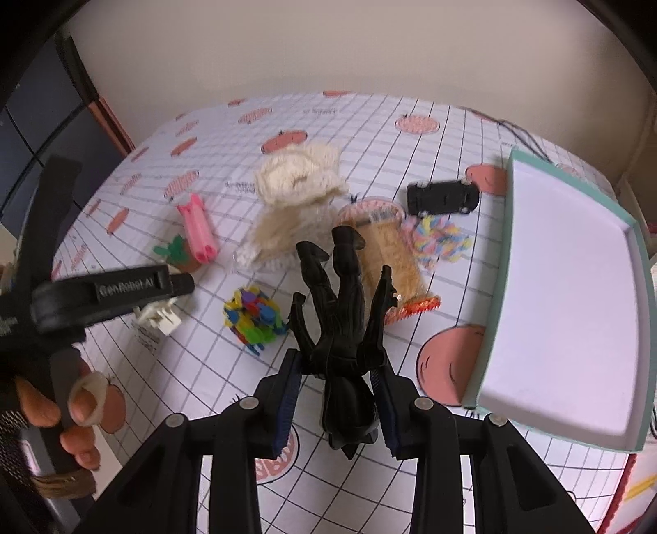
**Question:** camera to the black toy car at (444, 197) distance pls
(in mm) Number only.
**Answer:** 201

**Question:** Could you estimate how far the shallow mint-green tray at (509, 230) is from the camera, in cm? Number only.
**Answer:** 17.0

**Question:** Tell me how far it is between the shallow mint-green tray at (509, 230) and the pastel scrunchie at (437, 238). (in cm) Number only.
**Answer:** 7.1

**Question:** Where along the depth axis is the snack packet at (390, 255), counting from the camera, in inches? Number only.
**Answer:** 7.0

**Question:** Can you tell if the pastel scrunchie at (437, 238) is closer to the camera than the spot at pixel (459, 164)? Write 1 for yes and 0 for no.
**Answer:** 1

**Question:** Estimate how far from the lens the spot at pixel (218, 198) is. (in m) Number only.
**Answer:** 0.288

